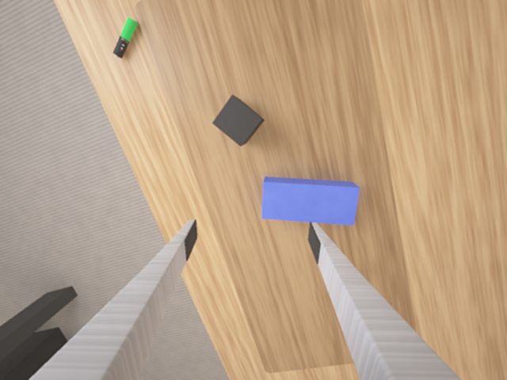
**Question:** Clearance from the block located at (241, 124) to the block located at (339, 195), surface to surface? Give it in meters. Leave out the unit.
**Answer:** 0.048

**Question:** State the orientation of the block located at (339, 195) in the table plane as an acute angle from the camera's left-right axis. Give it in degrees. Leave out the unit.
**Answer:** 2

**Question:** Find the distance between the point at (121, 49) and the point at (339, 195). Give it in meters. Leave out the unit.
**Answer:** 0.303

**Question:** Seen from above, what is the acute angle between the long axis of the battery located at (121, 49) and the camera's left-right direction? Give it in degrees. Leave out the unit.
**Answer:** 55

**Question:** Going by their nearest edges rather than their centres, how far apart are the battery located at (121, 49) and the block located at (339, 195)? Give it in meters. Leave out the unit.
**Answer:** 0.221

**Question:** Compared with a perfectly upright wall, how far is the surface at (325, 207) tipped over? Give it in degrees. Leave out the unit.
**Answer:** 90

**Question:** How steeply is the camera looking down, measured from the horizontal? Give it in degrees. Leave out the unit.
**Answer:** 73

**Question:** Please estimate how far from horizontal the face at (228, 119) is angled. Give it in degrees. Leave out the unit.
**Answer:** 0

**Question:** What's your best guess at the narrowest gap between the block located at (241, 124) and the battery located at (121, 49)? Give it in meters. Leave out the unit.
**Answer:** 0.139

